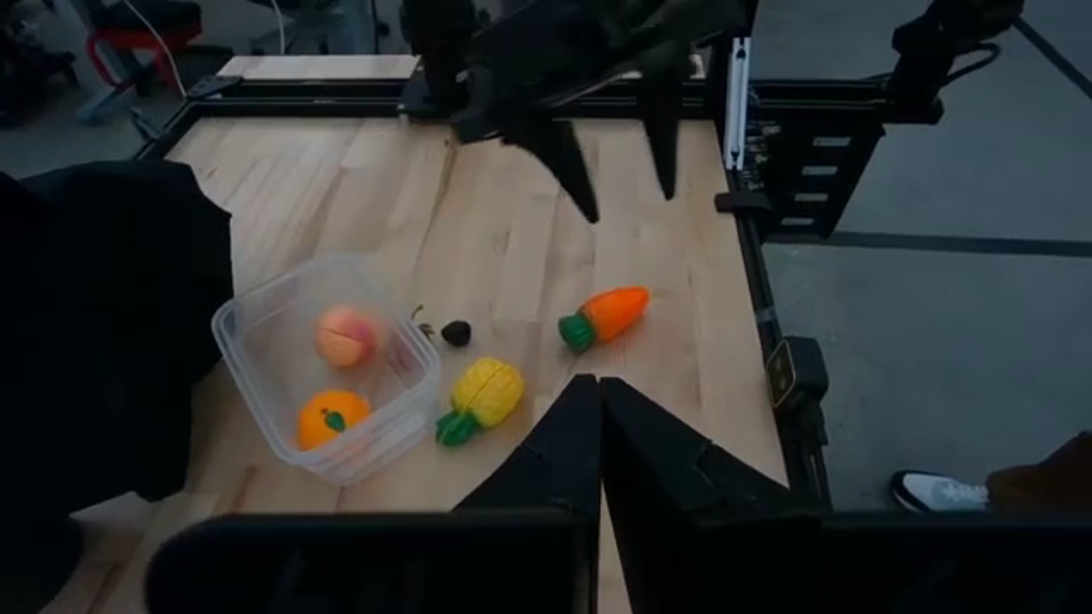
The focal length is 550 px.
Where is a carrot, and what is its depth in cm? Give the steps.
Position in the image: (611, 309)
Edge pixels: (567, 341), (646, 288)
Span in the image = √((646 - 567)² + (341 - 288)²) = 95 px
Real span ≈ 8.7 cm
Depth = focal length × real span / span in the image = 550 × 8.7 / 95 = 50.4 cm
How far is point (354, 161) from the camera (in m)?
0.708
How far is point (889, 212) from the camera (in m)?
1.911
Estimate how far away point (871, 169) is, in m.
2.078
